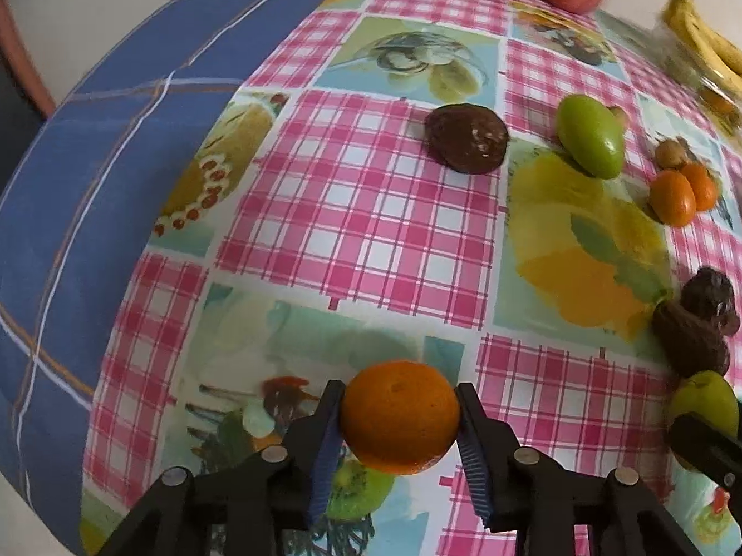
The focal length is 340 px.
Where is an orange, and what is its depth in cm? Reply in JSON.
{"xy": [400, 415], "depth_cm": 9.5}
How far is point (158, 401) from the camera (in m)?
0.118
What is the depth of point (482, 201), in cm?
15.7
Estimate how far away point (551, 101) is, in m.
0.189
